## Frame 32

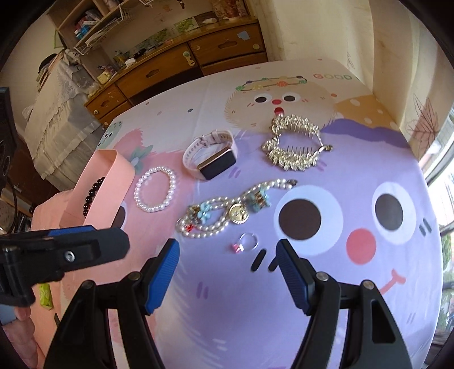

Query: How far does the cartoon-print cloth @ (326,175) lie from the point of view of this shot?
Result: 15.7 cm
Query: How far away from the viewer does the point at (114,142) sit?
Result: 34.8 cm
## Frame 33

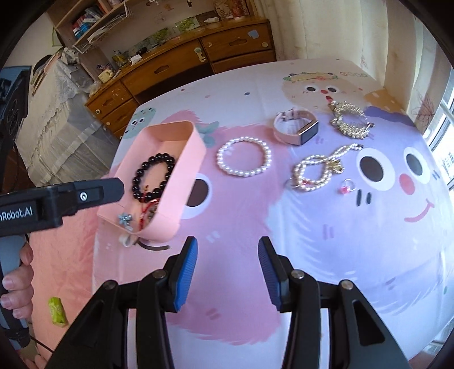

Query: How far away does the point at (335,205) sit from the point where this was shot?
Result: 17.1 cm
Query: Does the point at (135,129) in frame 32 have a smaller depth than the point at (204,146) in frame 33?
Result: no
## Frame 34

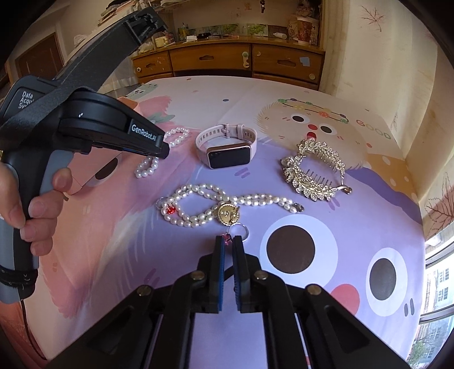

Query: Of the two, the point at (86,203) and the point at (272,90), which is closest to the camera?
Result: the point at (86,203)
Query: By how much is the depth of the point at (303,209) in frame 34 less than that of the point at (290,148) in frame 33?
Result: 7.6 cm
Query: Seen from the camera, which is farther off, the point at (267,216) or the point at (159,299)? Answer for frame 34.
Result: the point at (267,216)
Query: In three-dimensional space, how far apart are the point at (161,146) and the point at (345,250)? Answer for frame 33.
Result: 32.7 cm
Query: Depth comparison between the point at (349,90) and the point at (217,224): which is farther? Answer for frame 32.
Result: the point at (349,90)
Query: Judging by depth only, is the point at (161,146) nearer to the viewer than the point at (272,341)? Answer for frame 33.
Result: no
